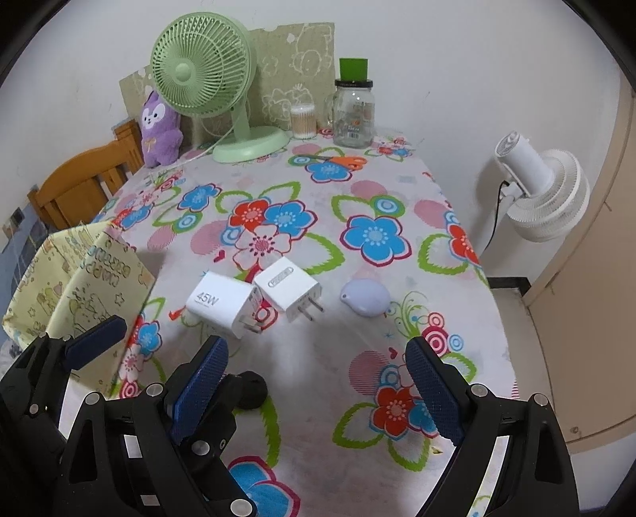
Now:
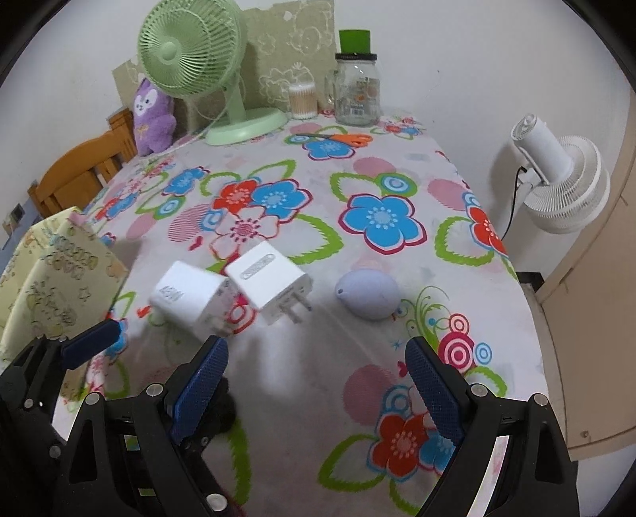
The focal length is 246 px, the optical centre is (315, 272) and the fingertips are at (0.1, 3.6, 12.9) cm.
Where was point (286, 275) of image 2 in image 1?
[304, 284]
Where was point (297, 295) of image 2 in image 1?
[311, 299]
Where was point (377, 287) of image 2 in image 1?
[372, 292]
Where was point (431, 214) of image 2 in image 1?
[416, 232]
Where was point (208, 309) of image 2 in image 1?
[242, 311]
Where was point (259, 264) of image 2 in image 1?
[281, 275]
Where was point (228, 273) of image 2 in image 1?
[255, 282]
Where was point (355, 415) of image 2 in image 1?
[359, 389]
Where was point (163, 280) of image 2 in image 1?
[198, 288]
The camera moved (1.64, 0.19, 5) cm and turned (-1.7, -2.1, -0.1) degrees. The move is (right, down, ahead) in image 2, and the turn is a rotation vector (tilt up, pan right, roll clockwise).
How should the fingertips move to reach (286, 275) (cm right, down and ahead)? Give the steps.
Match in image 1: (304, 284)
Lens distortion: small
With the camera's turn undone = (304, 284) rotated by (1.7, 2.1, 0.1) degrees = (313, 277)
Shift in x = 313 - 286 = 27 px
Pixels from centre = 313 - 315 = -2 px
Depth = (focal length · move right - pixels from centre · move ahead) / shift = (246 · 1.64 - (-2) · 5) / 27 = (403.44 - (-10)) / 27 = 413.44 / 27 = 15.3 cm
Right of the camera = (x - centre x) · depth / focal length = (286 - 315) · 15.3 / 246 = -1.8 cm
Down from the camera = (y - centre y) · depth / focal length = (275 - 272) · 15.3 / 246 = 0.2 cm
From the fingertips = (right, down, depth) - fingertips = (-1.8, 0.2, 15.3) - (0.1, 3.6, 12.9) = (-1.9, -3.4, 2.4) cm
Would the fingertips close on that exact spot? no
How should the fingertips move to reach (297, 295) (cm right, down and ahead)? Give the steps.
Match in image 1: (311, 299)
Lens distortion: small
With the camera's turn undone = (311, 299) rotated by (1.7, 2.1, 0.1) degrees = (320, 292)
Shift in x = 320 - 297 = 23 px
Pixels from centre = 320 - 315 = 5 px
Depth = (focal length · move right - pixels from centre · move ahead) / shift = (246 · 1.64 - 5 · 5) / 23 = (403.44 - 25) / 23 = 378.44 / 23 = 16.5 cm
Right of the camera = (x - centre x) · depth / focal length = (297 - 315) · 16.5 / 246 = -1.2 cm
Down from the camera = (y - centre y) · depth / focal length = (295 - 272) · 16.5 / 246 = 1.5 cm
From the fingertips = (right, down, depth) - fingertips = (-1.2, 1.5, 16.5) - (0.1, 3.6, 12.9) = (-1.3, -2.1, 3.6) cm
Would the fingertips close on that exact spot? no
